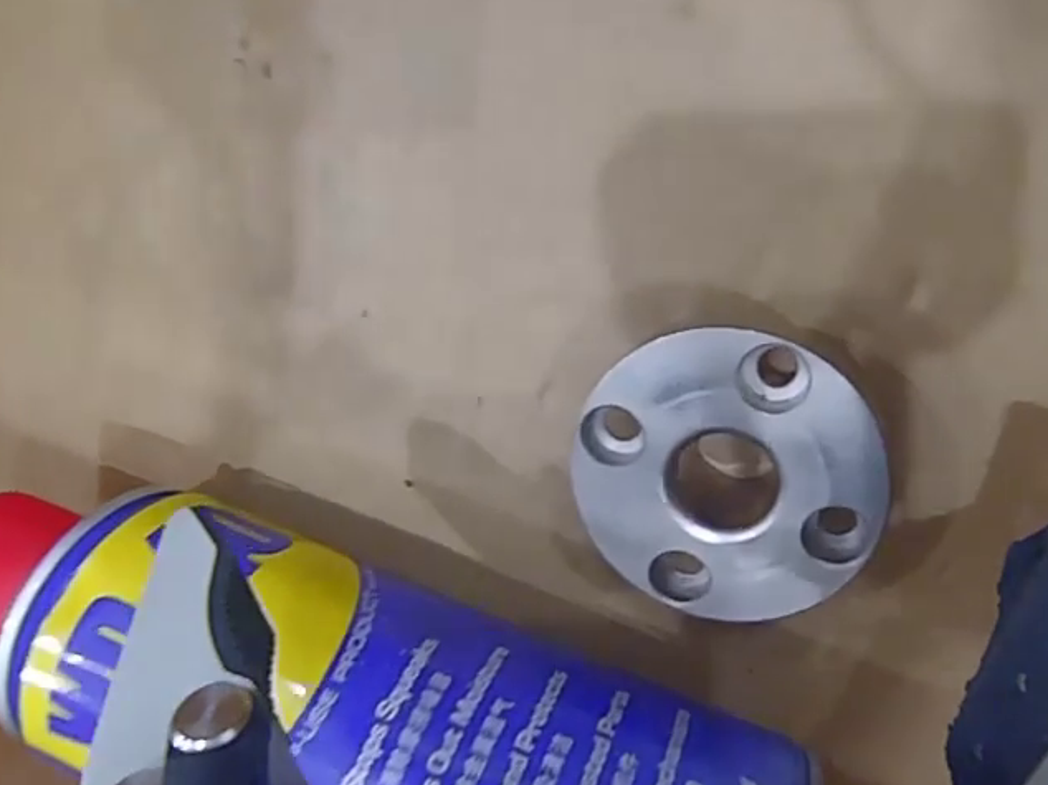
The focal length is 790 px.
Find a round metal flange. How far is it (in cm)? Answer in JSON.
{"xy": [733, 468], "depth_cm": 14.3}
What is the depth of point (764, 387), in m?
0.129
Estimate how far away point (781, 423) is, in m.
0.130
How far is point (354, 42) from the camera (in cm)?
14.5
